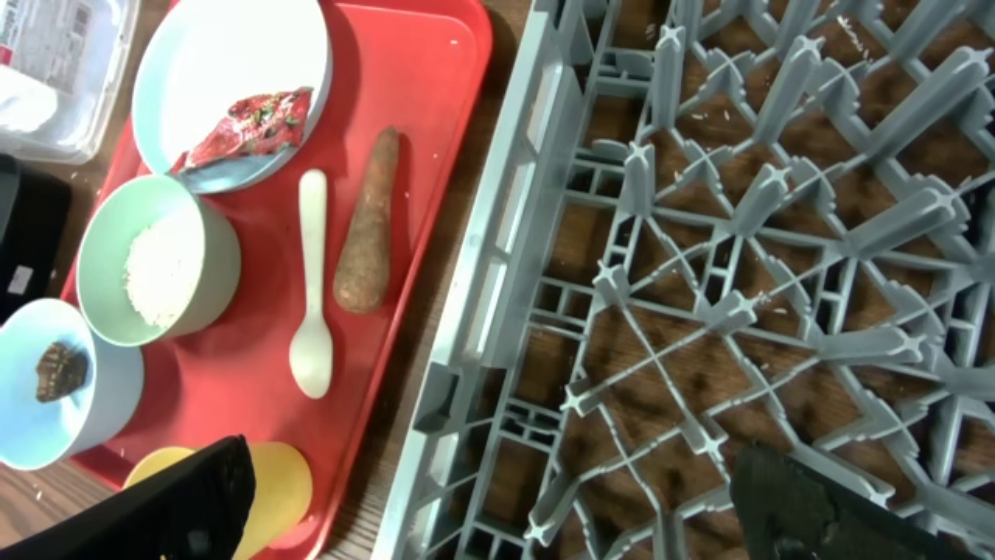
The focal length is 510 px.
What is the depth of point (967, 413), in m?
0.223
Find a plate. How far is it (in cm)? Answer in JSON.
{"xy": [237, 49], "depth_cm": 40.2}
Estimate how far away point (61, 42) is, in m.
0.403
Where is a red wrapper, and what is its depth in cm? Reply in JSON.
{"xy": [260, 129], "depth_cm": 35.5}
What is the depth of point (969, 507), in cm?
20.3
